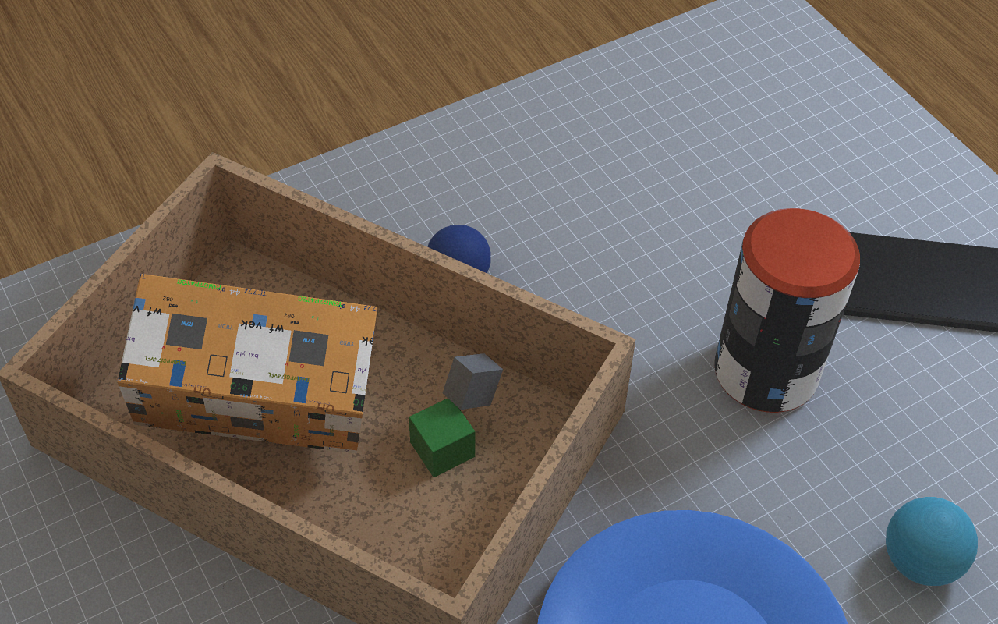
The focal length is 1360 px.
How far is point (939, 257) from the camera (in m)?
0.910
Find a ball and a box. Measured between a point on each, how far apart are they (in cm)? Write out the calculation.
Ball: pixel (932, 541), depth ≈ 73.6 cm
Box: pixel (247, 363), depth ≈ 71.9 cm
Offset in the image plane ≈ 38.1 cm
Depth offset = 73.6 - 71.9 = 1.7 cm
Total distance = √(offset in the image plane² + depth offset²) = √(38.1² + 1.7²) = 38.1 cm
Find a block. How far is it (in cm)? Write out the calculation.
Pixel: (472, 381)
Opposite edges: (463, 409), (481, 354)
Apparent size = √((481 - 463)² + (409 - 354)²) = 58 px
Physical size ≈ 3.4 cm
Depth = focal length · physical size / apparent size = 1360 · 3.4 / 58 = 79.7 cm
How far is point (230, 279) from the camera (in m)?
0.895
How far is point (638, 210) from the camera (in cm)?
94.2
